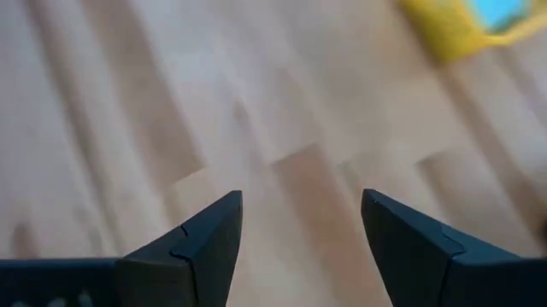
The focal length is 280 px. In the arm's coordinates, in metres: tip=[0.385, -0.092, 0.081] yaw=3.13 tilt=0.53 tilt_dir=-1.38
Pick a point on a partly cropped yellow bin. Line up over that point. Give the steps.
Partly cropped yellow bin: at (461, 26)
Going straight down, the gripper lands at: (308, 200)
Offset right in the picture ≈ 0.094 m
Offset up in the picture ≈ 0.104 m
Picture right, in the arm's axes = (cos(yaw), sin(yaw)) = (cos(3.13), sin(3.13)) = (-1.000, 0.012)
Picture up, in the arm's axes = (-sin(yaw), cos(yaw)) = (-0.012, -1.000)
Move = offset right * picture right + offset up * picture up = 0.094 * (-1.000, 0.012) + 0.104 * (-0.012, -1.000) = (-0.095, -0.103) m
Goal = tip + move = (0.385, -0.092) + (-0.095, -0.103) = (0.290, -0.195) m
Distance to move = sqrt((-0.095)^2 + (-0.103)^2) = 0.140 m
Lined up already (within 0.02 m)? 0.140 >= 0.02, so no
